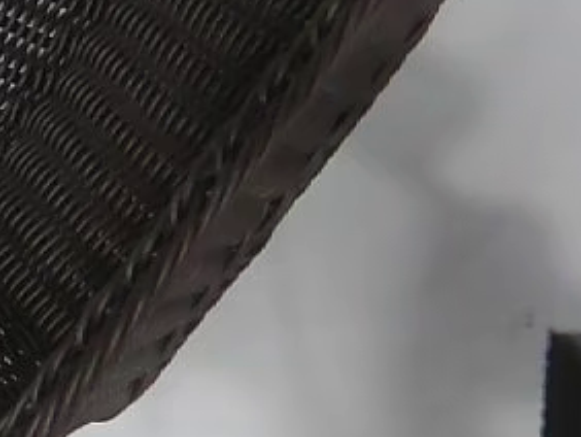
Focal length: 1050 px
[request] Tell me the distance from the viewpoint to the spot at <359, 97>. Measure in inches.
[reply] 14.1 inches.
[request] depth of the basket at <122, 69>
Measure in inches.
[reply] 16.7 inches.
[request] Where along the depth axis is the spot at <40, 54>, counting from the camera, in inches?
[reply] 16.4 inches.
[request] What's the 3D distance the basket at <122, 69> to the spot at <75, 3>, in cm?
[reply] 3.2 centimetres.
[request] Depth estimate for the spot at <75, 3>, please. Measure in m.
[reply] 0.415 metres.
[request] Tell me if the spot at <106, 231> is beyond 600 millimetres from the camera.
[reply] Nope.
